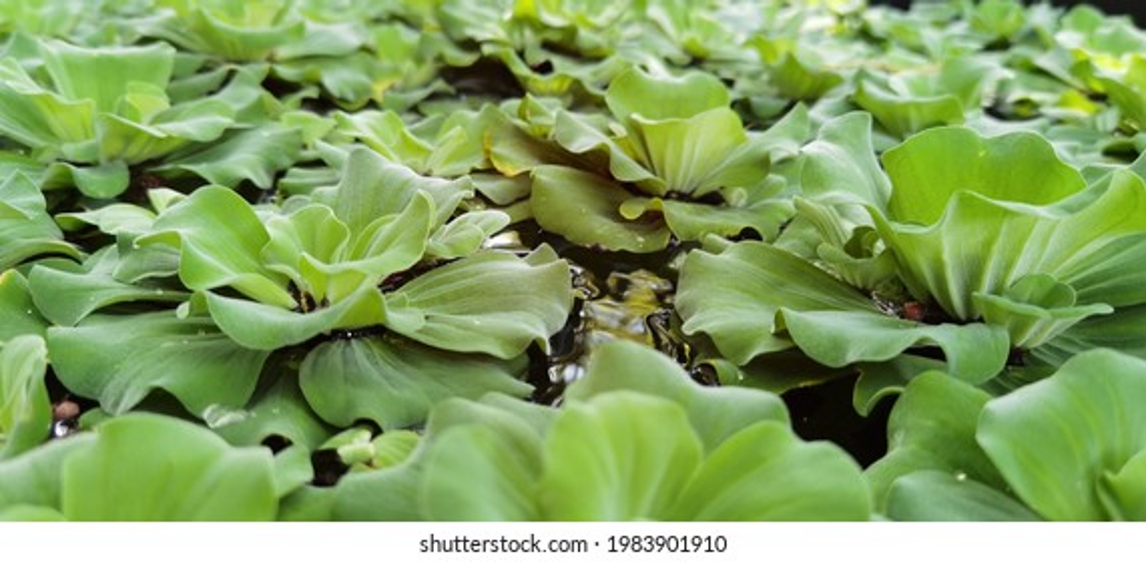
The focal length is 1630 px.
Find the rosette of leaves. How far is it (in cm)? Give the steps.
Location: (615, 456)
Endpoints: (342, 480), (851, 460)
Size in pixels = sqrt((851 - 342)^2 + (480 - 460)^2) = 509 px
Physical size ≈ 12.9 cm
Distance = focal length * physical size / size in pixels = 1630 * 12.9 / 509 = 41.3 cm
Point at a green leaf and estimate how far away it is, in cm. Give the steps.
Location: (396, 380)
Endpoints: (300, 382), (528, 386)
Size in pixels = sqrt((528 - 300)^2 + (386 - 382)^2) = 228 px
Physical size ≈ 7.1 cm
Distance = focal length * physical size / size in pixels = 1630 * 7.1 / 228 = 50.8 cm
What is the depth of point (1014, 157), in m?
0.525
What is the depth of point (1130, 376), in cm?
44.7
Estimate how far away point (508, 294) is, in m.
0.537
